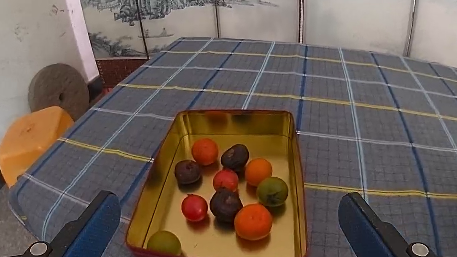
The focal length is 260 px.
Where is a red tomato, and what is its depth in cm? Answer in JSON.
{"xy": [195, 209], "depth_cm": 27.8}
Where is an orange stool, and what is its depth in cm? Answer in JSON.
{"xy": [31, 134], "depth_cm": 73.8}
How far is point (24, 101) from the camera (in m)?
1.262
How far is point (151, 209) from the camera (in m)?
0.296
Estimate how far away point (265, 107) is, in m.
0.483
